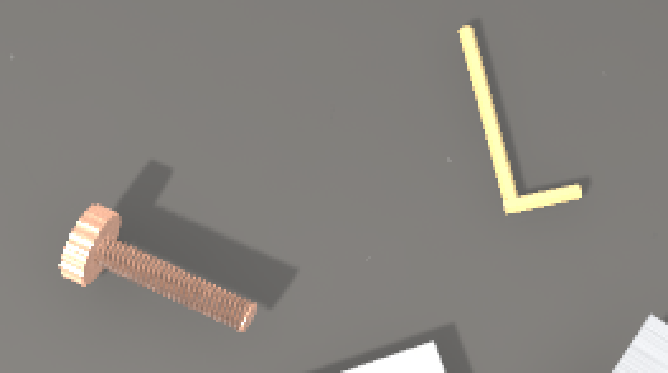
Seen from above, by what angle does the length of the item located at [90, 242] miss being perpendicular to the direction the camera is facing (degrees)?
26°
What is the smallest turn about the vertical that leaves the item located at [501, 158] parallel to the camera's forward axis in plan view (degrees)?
8°
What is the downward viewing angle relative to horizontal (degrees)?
70°
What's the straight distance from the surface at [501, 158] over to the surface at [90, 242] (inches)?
6.1 in
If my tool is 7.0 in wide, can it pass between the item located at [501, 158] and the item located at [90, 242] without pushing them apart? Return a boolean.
false
